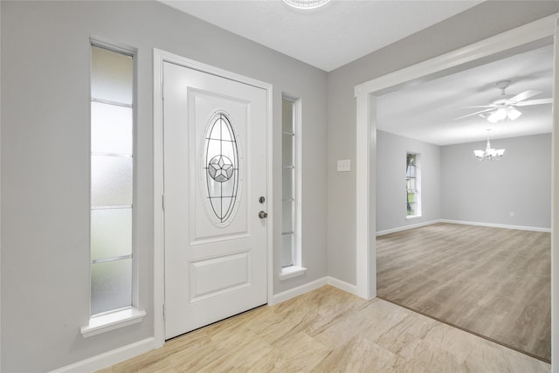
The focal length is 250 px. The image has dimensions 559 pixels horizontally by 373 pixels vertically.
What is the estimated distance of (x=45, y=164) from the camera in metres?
1.47

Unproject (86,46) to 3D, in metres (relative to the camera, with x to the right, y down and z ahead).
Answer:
(-1.23, -0.89, 1.59)

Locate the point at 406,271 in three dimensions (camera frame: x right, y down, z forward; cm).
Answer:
(180, 120, 354)

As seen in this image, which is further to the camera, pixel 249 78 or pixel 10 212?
pixel 249 78

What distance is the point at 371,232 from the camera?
264 cm

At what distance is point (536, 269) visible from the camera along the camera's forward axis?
3.60 meters

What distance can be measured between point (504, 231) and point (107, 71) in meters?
9.12

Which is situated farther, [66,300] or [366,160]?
[366,160]

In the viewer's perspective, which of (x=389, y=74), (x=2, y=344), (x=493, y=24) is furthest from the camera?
(x=389, y=74)

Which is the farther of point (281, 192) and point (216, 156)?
point (281, 192)

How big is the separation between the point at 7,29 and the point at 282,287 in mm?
2724

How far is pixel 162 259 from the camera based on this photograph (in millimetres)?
1851

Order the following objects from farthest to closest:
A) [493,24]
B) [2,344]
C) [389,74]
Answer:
[389,74] → [493,24] → [2,344]

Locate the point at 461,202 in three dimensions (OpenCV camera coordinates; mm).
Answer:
(5878, 507, 8078)

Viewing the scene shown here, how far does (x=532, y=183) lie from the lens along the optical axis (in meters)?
6.86

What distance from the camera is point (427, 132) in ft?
21.1

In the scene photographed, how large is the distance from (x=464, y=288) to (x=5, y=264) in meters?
4.03

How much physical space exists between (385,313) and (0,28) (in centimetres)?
337

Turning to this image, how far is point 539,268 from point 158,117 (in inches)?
208

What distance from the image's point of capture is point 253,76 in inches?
92.8

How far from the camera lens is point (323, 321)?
2195 mm

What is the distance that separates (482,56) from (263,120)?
1.78 metres

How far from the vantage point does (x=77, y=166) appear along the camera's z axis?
5.12ft
